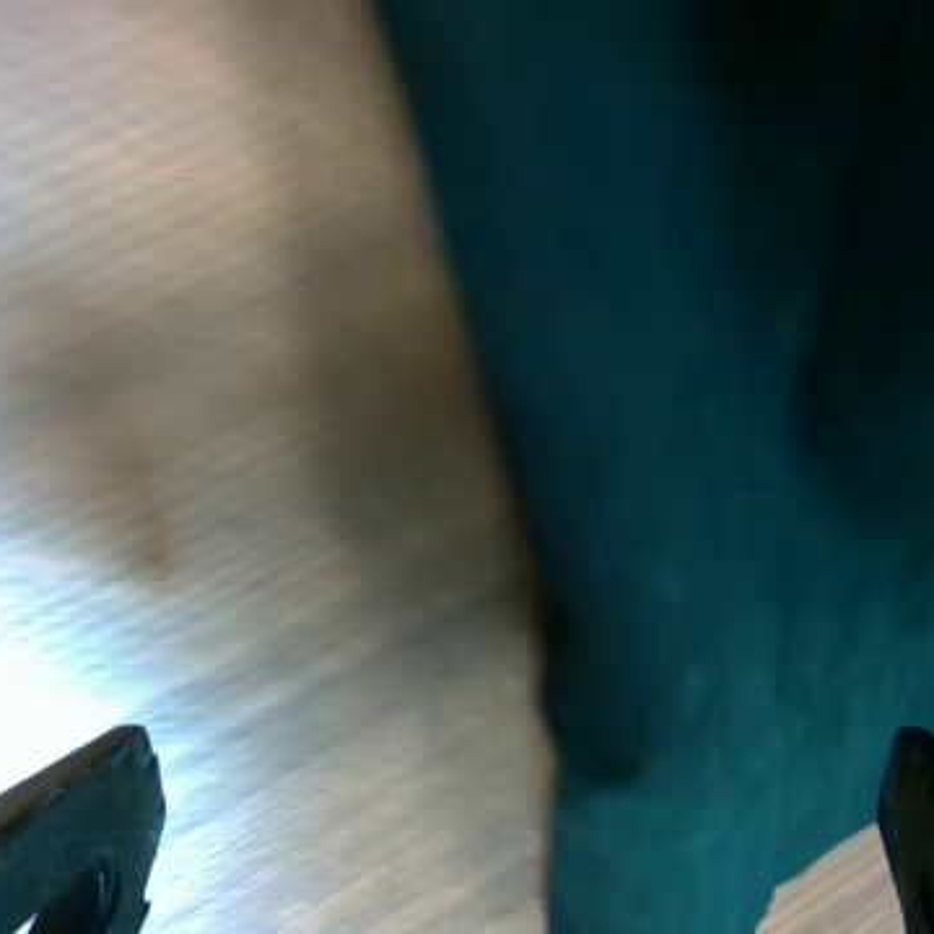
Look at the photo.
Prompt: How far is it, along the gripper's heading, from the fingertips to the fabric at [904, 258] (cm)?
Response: 6.4 cm.

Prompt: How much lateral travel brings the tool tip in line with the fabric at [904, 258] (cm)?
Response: 6.1 cm right.

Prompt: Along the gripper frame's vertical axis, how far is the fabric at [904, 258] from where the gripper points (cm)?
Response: 4.4 cm up.

